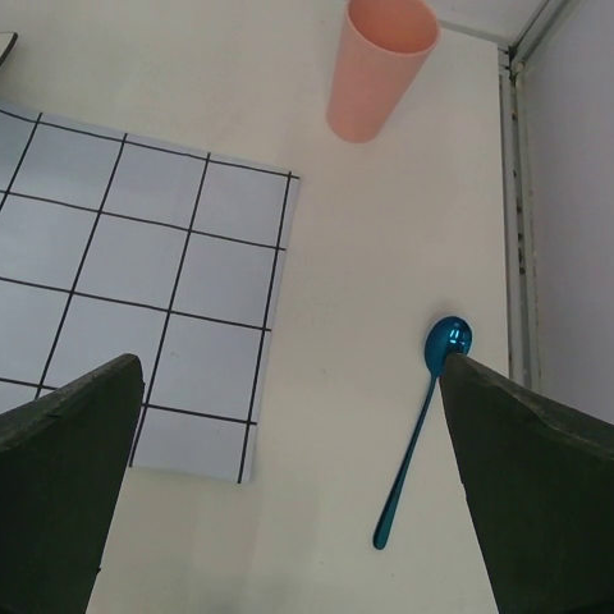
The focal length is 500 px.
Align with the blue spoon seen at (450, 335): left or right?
right
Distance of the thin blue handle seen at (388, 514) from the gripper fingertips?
approx. 299 mm
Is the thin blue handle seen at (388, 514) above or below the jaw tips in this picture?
below
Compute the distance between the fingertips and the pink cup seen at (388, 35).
approx. 439 mm
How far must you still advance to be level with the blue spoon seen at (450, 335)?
approx. 173 mm
